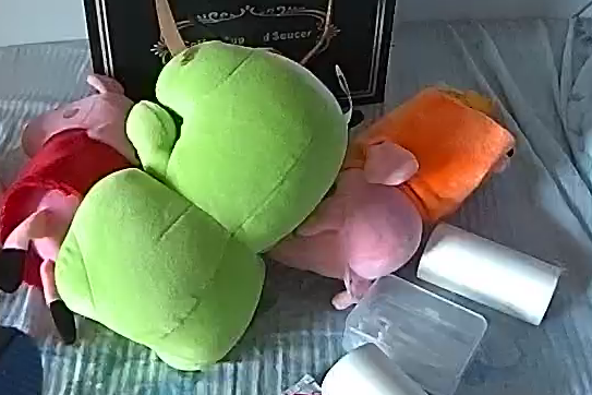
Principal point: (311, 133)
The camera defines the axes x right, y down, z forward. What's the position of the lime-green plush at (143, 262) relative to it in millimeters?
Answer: [-94, 68, 358]
